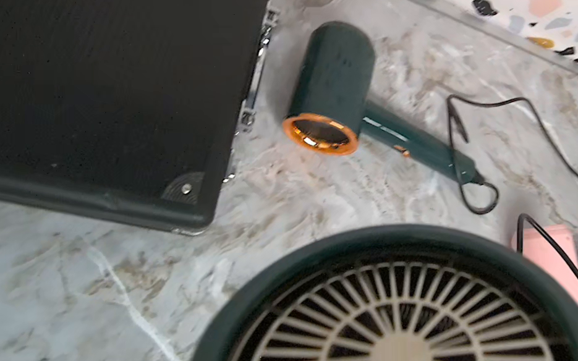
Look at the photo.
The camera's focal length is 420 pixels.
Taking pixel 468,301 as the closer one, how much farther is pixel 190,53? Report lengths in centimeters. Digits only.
29.0
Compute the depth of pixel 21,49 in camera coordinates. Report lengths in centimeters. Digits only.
33.5
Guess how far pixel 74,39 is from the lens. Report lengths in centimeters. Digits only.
34.6
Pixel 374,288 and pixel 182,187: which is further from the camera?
pixel 182,187
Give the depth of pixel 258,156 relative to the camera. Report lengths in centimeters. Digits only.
43.0
